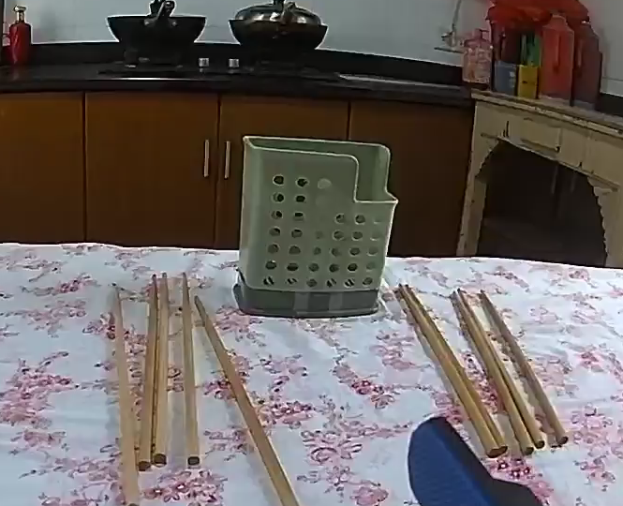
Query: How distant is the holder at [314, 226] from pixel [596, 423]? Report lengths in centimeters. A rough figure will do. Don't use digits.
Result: Twenty-eight centimetres.
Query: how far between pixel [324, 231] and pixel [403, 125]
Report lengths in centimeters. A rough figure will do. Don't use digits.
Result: One hundred thirty-one centimetres.
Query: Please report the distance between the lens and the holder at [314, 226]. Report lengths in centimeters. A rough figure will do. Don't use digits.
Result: Forty-eight centimetres.
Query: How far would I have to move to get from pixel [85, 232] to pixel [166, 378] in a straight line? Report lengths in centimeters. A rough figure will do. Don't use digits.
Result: One hundred thirty-five centimetres.
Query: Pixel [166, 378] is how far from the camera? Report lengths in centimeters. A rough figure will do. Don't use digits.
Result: Thirty-eight centimetres.
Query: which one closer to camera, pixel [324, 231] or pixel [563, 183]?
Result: Pixel [324, 231].
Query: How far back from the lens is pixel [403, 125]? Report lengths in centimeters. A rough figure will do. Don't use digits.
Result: One hundred seventy-one centimetres.
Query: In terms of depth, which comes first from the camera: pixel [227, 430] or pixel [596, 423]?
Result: Pixel [227, 430].
